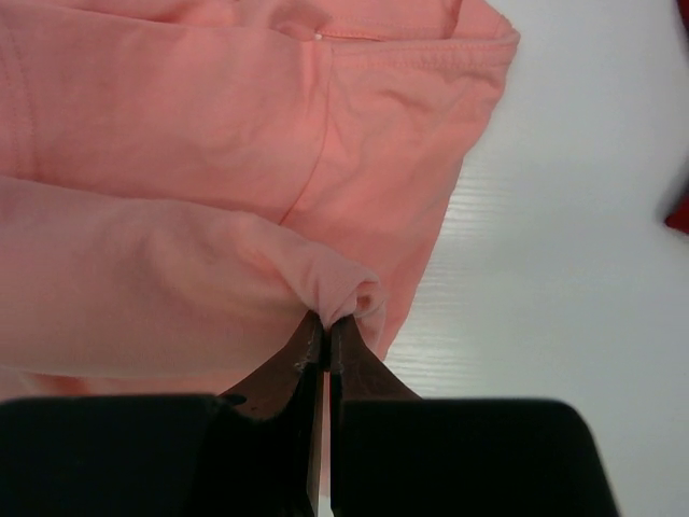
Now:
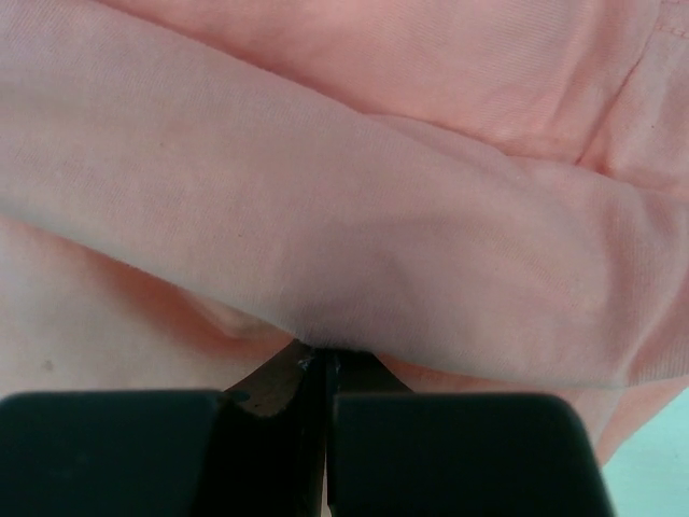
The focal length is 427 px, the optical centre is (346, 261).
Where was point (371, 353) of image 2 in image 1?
on the gripper
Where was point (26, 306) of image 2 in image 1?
out of view
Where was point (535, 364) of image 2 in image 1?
out of view
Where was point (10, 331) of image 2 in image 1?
out of view
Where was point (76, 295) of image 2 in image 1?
out of view
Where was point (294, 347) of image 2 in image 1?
on the gripper
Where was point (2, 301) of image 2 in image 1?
out of view
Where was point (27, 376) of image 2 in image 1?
out of view
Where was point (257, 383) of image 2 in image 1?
on the gripper
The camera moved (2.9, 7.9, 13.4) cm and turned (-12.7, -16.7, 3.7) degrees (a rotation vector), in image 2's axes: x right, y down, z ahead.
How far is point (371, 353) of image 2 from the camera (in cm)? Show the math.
Match in image 1: it moves with the camera, so can't triangulate
Estimated depth ≈ 10.2 cm
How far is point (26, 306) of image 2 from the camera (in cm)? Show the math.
Match in image 1: out of view, so can't triangulate
Estimated depth ≈ 12.9 cm
